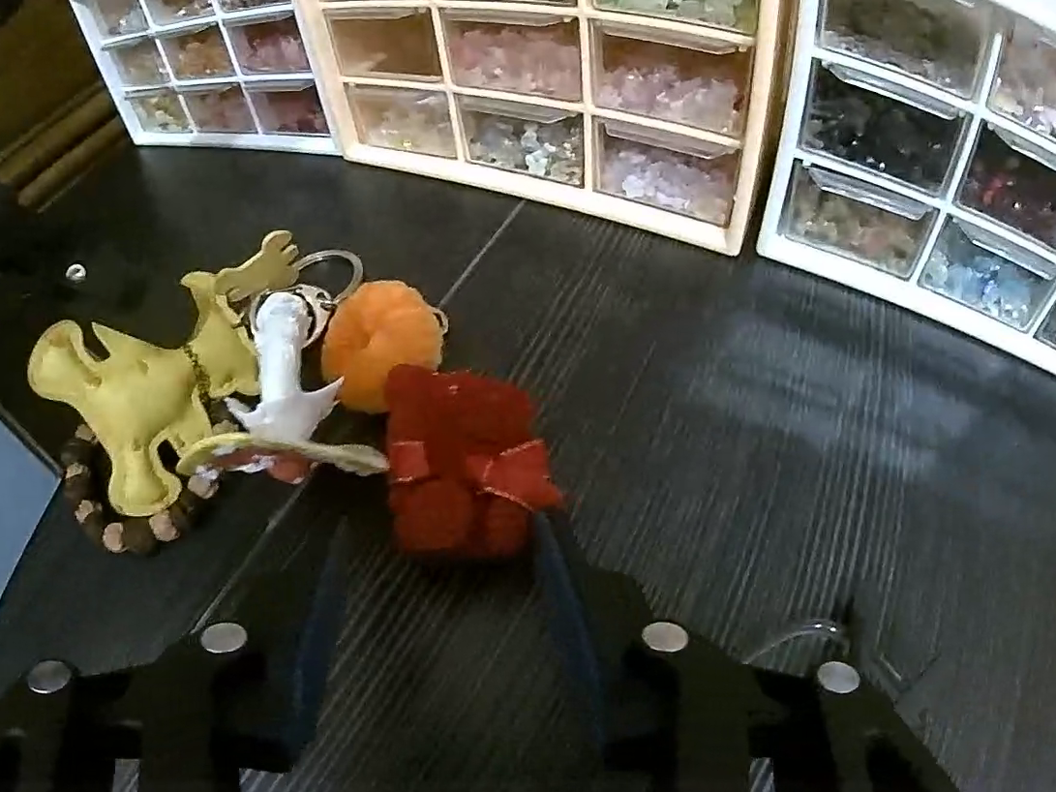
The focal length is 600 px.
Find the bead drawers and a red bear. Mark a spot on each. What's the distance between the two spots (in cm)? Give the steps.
Bead drawers: at (537, 51), depth ~ 17.9 cm
Red bear: at (459, 469), depth ~ 12.3 cm
Difference across the image ~ 13.2 cm
Depth difference = 17.9 - 12.3 = 5.6 cm
Total distance = sqrt(difference across the image**2 + depth difference**2) = sqrt(13.2**2 + 5.6**2) = 14.3 cm
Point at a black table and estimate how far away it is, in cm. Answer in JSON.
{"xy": [778, 446], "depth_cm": 14.2}
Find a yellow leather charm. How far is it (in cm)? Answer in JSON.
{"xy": [139, 390], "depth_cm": 15.1}
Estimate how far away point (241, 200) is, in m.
0.26
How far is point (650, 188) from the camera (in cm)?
19.4
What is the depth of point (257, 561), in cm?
14.6
